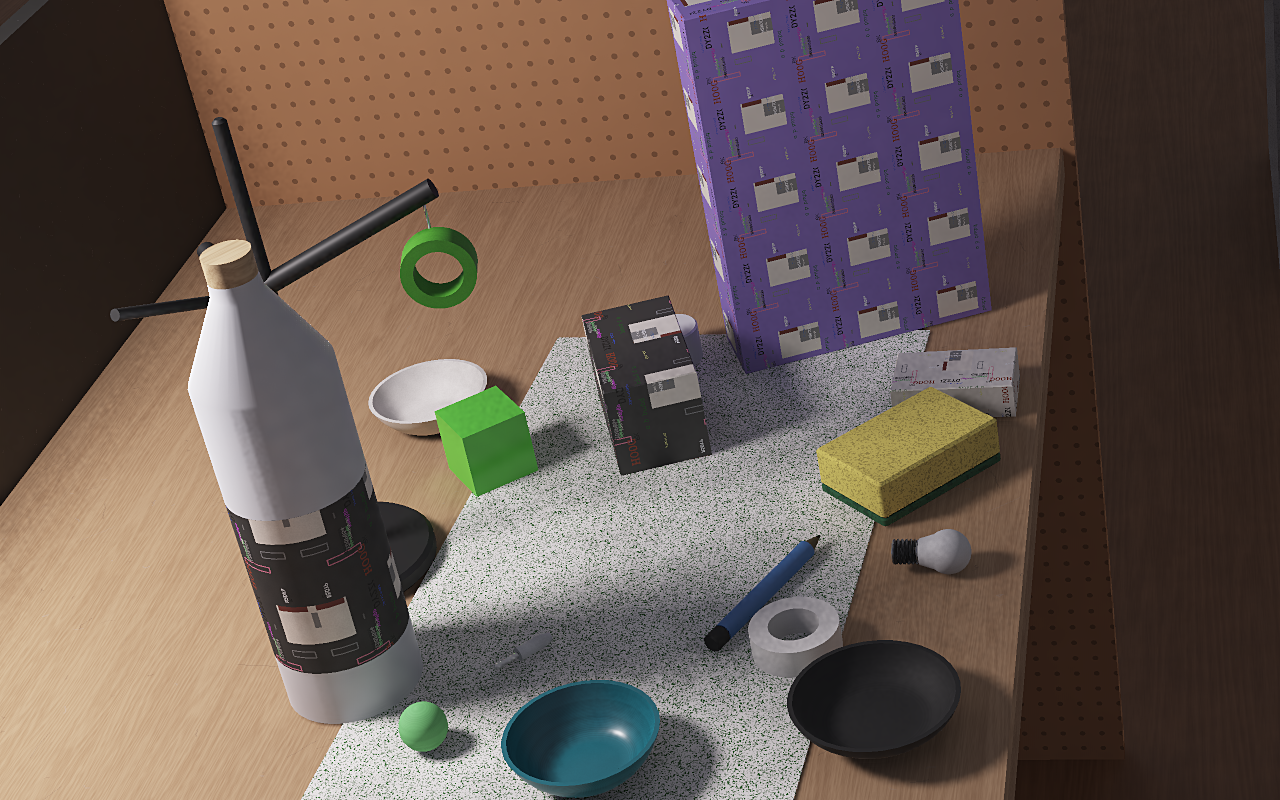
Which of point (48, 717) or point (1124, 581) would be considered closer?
point (48, 717)

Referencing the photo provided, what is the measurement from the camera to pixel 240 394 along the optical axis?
125.6 cm

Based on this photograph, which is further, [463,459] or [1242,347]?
[1242,347]

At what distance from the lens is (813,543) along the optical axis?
1435 millimetres

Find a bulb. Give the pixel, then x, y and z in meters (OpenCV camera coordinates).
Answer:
(934,551), at (0.185, 0.095, 1.384)

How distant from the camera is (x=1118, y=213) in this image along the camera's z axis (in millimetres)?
3228

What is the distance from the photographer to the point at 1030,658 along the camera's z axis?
2.188 meters

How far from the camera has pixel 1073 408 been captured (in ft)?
6.642

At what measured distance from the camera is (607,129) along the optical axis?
1965 mm

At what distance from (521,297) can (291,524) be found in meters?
0.563

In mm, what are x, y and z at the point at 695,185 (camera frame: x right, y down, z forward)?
(49, -190, 1952)

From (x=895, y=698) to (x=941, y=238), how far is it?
452 millimetres

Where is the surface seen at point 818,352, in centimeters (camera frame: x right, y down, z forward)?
(13.4, -3.6, 165.5)

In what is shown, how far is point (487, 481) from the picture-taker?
5.153 ft

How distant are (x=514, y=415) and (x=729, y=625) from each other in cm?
27.1

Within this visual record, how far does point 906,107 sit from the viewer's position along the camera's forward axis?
157.3 cm

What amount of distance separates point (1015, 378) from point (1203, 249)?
5.401 feet

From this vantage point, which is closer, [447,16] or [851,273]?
[851,273]
